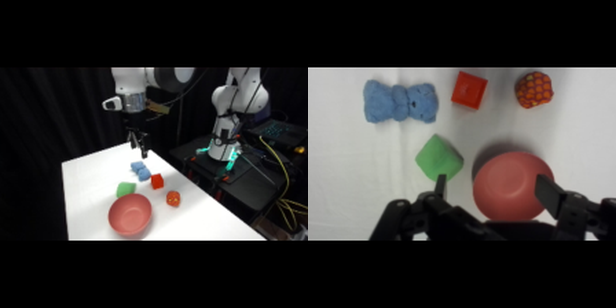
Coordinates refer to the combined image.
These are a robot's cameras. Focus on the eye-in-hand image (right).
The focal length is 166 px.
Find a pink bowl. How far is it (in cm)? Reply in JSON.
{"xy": [512, 187], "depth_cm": 41.5}
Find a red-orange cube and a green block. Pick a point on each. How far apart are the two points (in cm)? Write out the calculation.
Red-orange cube: at (469, 90), depth ≈ 31.3 cm
Green block: at (439, 156), depth ≈ 36.1 cm
Gap in the image plane ≈ 14.0 cm
Depth gap = 36.1 - 31.3 = 4.8 cm
Distance = √(gap in the image plane² + depth gap²) = √(14.0² + 4.8²) = 14.8 cm
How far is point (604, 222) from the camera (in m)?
0.10
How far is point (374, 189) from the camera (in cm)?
42.8
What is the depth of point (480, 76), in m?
0.35
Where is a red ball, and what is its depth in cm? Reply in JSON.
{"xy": [534, 90], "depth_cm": 31.0}
